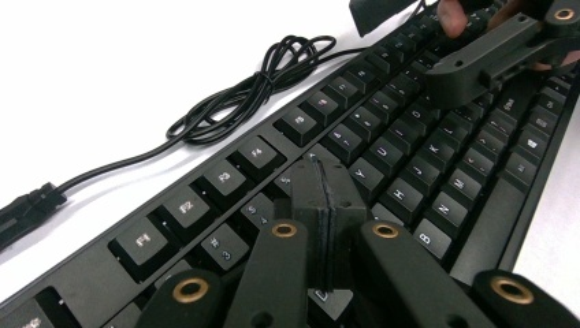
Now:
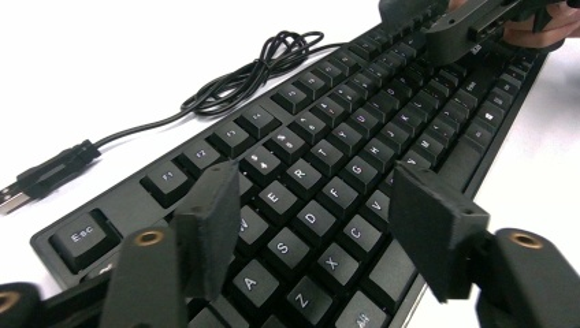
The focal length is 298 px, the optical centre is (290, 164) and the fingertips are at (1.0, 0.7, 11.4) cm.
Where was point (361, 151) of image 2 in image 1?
[383, 195]
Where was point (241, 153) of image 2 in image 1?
[235, 204]
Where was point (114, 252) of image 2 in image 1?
out of view
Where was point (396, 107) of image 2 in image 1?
[422, 134]
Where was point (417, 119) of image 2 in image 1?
[449, 150]
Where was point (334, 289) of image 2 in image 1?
out of view
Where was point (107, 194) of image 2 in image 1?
[64, 266]
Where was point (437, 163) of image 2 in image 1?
[473, 208]
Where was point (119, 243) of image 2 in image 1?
out of view
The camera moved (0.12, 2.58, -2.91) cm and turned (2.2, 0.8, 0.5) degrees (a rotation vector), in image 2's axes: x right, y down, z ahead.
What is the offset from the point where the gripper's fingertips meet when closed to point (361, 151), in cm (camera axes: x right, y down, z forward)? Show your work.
In image 1: (383, 195)
Lens distortion: small
Corrected for the turn = (383, 195) rotated by (-2.2, -0.8, -0.5) degrees = (379, 206)
Shift in y = 206 - 151 = 55 px
Pixels from centre = 206 - 164 = 42 px
Depth = (focal length × move down - pixels from centre × move ahead) / shift = (298 × 2.58 - 42 × (-2.91)) / 55 = (768.84 - (-122.22)) / 55 = 891.06 / 55 = 16.2 cm
Right of the camera = (x - centre x) × depth / focal length = (361 - 290) × 16.2 / 298 = 3.9 cm
Down from the camera = (y - centre y) × depth / focal length = (151 - 164) × 16.2 / 298 = -0.7 cm
From the fingertips = (right, down, depth) - fingertips = (3.9, -0.7, 16.2) - (1.0, 0.7, 11.4) = (2.9, -1.4, 4.8) cm
Between the fingers? no
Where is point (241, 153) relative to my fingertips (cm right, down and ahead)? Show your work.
In image 1: (235, 204)
Lens distortion: small
Corrected for the turn = (235, 204) rotated by (-2.2, -0.8, -0.5) degrees = (231, 216)
Shift in y = 216 - 153 = 63 px
Pixels from centre = 216 - 164 = 52 px
Depth = (focal length × move down - pixels from centre × move ahead) / shift = (298 × 2.58 - 52 × (-2.91)) / 63 = (768.84 - (-151.32)) / 63 = 920.16 / 63 = 14.6 cm
Right of the camera = (x - centre x) × depth / focal length = (241 - 290) × 14.6 / 298 = -2.4 cm
Down from the camera = (y - centre y) × depth / focal length = (153 - 164) × 14.6 / 298 = -0.5 cm
From the fingertips = (right, down, depth) - fingertips = (-2.4, -0.5, 14.6) - (1.0, 0.7, 11.4) = (-3.4, -1.2, 3.2) cm
Between the fingers? no
